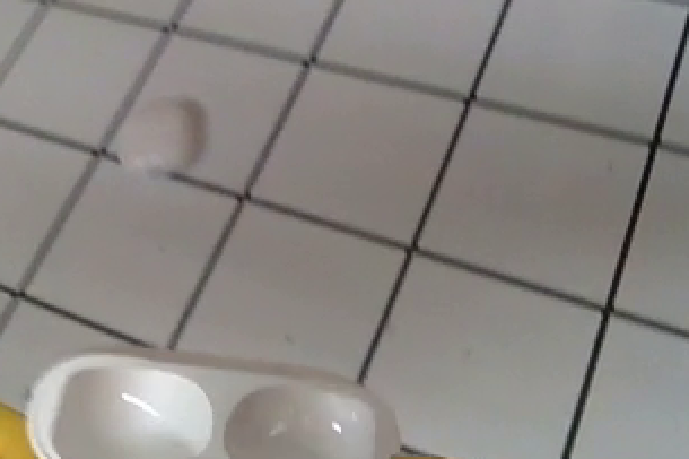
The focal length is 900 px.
What gripper opening do I need for the white blob seen at (161,139)? I need it in inches.

2.1 inches wide.

Between the white blob seen at (161,139) and the charging case seen at (222,437), what's closest to the camera?

It's the charging case.

Let me check the distance from the charging case seen at (222,437) to the white blob seen at (161,139). I need it in inches.

Approximately 16.2 inches.

